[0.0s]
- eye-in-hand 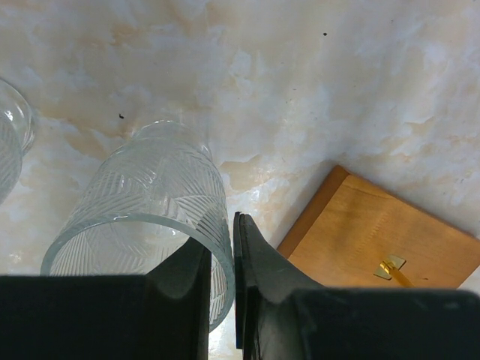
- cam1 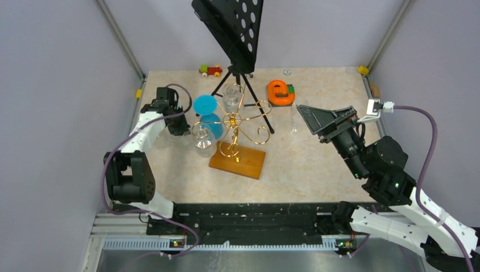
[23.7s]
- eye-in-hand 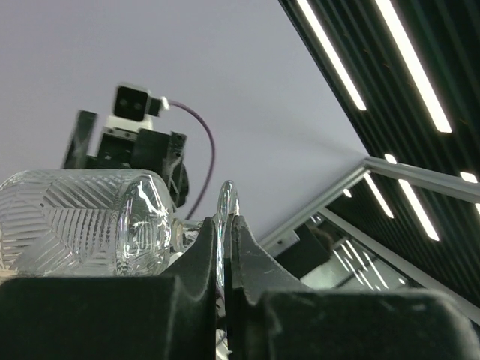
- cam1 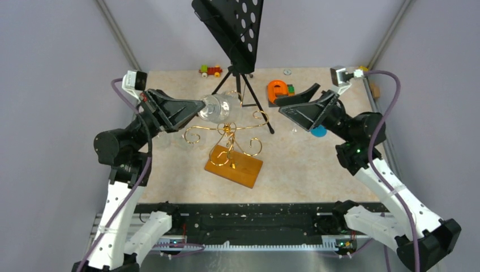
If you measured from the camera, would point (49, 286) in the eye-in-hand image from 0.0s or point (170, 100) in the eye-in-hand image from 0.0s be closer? Point (49, 286) in the eye-in-hand image from 0.0s is nearer.
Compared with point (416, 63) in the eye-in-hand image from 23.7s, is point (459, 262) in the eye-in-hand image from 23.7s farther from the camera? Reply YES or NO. YES.
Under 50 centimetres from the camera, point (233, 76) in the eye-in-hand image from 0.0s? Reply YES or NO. YES.
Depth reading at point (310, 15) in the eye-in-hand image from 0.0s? Somewhere near 20.6 centimetres.
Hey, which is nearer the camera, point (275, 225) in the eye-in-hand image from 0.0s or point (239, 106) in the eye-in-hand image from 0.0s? That's point (239, 106) in the eye-in-hand image from 0.0s.
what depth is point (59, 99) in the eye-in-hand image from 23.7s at Approximately 77.3 centimetres.
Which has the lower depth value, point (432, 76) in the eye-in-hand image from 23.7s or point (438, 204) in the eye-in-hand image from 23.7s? It's point (432, 76) in the eye-in-hand image from 23.7s.
